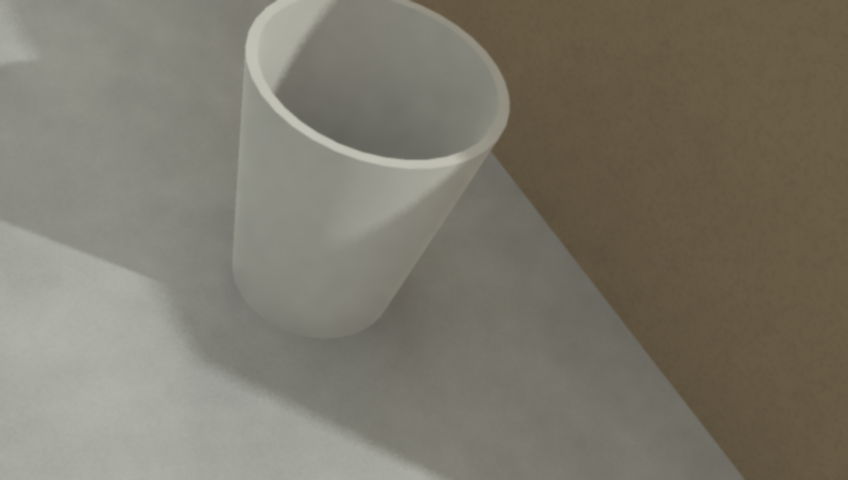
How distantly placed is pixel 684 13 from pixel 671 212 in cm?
6.1

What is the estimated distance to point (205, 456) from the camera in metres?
0.319

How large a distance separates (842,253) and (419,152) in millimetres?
123

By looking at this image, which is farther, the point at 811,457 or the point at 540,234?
the point at 540,234

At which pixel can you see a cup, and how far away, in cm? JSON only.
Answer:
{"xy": [334, 198], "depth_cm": 30.4}

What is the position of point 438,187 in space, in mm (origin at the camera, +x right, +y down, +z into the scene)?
(4, -13, 306)

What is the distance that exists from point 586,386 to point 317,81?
125 millimetres

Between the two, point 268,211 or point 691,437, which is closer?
point 268,211

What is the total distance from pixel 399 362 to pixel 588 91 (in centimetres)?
10.7

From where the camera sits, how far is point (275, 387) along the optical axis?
34.1 cm

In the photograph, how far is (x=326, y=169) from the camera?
0.297 m

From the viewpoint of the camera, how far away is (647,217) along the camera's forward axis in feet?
1.240

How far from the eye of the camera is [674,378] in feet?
1.258

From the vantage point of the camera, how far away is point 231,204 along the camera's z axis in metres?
0.383

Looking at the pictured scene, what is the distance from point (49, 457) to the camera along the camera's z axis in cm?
30.6

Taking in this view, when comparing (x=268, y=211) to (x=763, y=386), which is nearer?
(x=268, y=211)

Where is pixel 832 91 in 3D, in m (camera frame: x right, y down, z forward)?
(0.105, -0.038, 0.311)

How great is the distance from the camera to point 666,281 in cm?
37.7
